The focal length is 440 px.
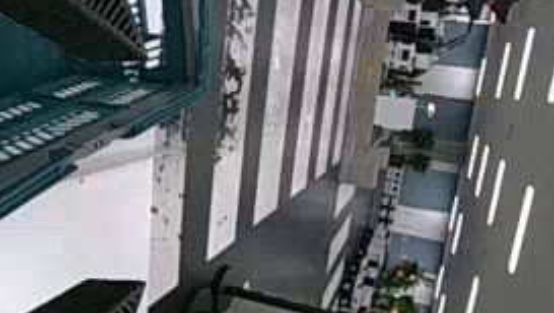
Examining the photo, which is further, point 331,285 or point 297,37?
point 331,285

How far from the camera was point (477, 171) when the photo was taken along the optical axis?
1094.3 centimetres

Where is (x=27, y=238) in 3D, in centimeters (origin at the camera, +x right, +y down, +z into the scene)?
(-25.9, 8.6, 46.7)

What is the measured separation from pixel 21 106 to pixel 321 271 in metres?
6.597

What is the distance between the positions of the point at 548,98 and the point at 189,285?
18.164ft

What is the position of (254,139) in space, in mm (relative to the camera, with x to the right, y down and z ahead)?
(-149, -118, 3082)

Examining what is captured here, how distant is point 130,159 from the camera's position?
22.90 inches

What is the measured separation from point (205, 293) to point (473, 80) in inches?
484.89

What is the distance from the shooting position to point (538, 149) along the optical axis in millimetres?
5847

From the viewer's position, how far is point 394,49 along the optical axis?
878.3 cm

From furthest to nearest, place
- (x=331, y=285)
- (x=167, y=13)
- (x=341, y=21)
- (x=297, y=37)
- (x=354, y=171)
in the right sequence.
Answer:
(x=331, y=285)
(x=354, y=171)
(x=341, y=21)
(x=297, y=37)
(x=167, y=13)

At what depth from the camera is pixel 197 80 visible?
437 millimetres

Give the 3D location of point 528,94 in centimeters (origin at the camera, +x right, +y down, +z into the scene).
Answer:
(412.5, -101.7, 699.4)

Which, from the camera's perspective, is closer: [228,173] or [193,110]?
[193,110]

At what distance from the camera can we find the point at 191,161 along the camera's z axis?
2.313 m

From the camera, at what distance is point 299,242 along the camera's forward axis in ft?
16.272

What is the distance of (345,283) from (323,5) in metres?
7.033

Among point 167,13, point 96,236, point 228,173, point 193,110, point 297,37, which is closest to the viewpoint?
point 167,13

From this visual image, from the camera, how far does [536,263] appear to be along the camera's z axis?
16.273ft

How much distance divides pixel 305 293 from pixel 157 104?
5.760 metres

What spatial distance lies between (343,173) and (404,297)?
4.893 m

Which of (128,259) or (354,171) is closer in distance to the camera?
(128,259)

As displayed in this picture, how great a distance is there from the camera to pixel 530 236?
540.3 centimetres
